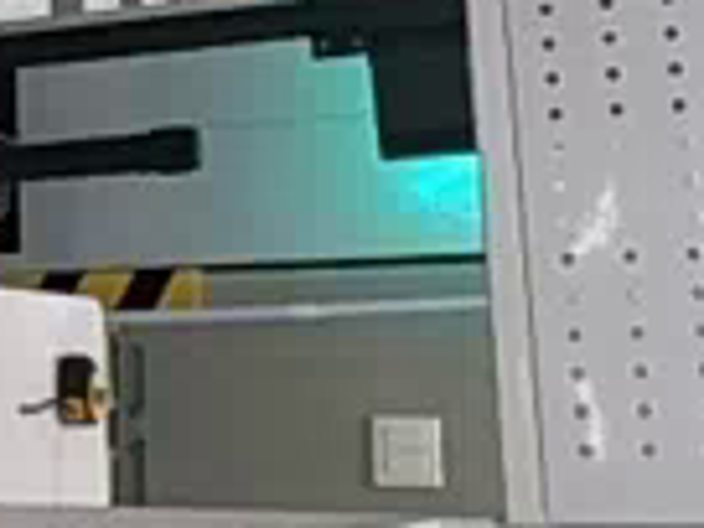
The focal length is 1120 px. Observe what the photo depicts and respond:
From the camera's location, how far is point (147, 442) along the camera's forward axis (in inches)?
81.96

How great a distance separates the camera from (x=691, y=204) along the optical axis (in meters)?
0.523

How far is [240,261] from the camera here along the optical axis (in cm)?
217.1

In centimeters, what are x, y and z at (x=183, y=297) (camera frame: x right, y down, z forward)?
(-31.3, 6.3, 206.5)

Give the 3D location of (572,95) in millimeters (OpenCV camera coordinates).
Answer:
(93, -76, 531)

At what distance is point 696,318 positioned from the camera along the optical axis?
1.703 ft

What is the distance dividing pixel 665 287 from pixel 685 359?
0.101ft

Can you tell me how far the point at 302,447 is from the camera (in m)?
2.044

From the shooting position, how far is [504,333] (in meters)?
0.523

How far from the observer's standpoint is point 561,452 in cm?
51.8

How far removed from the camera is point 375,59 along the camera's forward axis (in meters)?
1.498

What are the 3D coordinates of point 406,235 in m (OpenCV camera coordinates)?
(0.086, -0.055, 2.140)

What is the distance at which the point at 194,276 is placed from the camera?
2.107 metres
